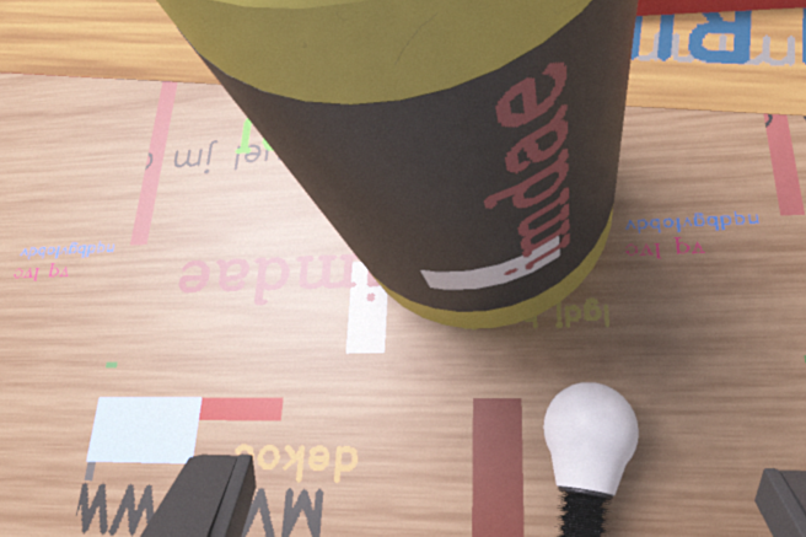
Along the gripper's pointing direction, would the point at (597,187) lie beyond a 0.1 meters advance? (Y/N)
N.

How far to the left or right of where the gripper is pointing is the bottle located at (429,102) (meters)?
0.01 left

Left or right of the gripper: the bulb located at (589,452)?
right

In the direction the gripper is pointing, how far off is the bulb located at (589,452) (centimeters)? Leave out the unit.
5

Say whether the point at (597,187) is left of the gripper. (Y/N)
N.

